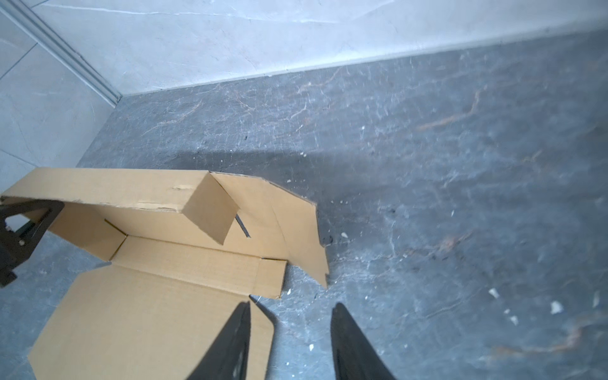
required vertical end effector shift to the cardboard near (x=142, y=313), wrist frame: down: 21.0 cm
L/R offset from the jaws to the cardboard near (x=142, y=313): left: 21.9 cm
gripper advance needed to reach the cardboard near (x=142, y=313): 14.9 cm
